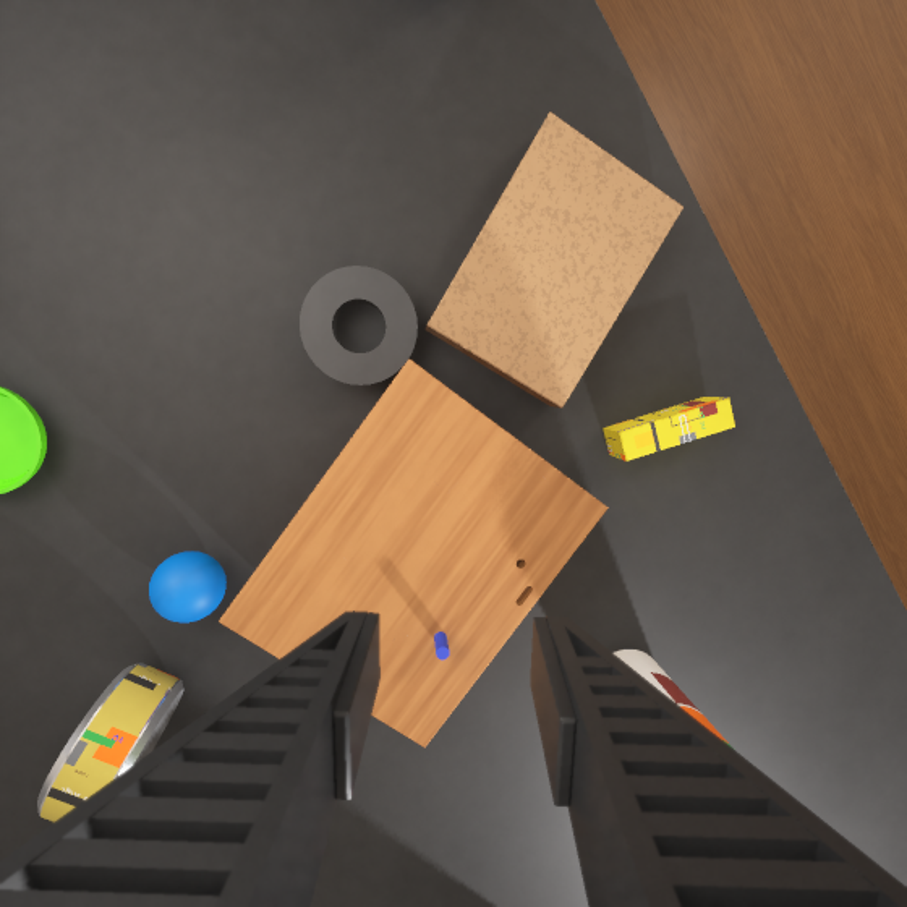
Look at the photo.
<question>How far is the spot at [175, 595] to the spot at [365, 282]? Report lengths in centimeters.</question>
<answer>21.3</answer>
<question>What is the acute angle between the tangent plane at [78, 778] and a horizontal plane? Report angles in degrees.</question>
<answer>13</answer>
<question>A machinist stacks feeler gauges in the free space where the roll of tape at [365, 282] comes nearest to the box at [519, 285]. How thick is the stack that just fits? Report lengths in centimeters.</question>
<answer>0.5</answer>
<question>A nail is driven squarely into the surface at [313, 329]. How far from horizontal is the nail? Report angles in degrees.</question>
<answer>90</answer>
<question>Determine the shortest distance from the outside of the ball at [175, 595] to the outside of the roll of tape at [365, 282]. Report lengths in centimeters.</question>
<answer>13.5</answer>
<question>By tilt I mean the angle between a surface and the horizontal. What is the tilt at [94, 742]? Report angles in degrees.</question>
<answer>36</answer>
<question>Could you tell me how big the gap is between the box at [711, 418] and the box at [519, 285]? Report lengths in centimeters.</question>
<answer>3.9</answer>
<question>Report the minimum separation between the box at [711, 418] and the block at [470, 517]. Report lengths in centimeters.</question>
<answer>3.4</answer>
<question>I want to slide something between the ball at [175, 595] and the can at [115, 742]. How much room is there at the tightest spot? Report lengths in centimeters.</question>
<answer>3.3</answer>
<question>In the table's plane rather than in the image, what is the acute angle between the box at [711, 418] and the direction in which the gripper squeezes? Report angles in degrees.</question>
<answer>18</answer>
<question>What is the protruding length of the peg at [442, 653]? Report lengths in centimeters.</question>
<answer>1.7</answer>
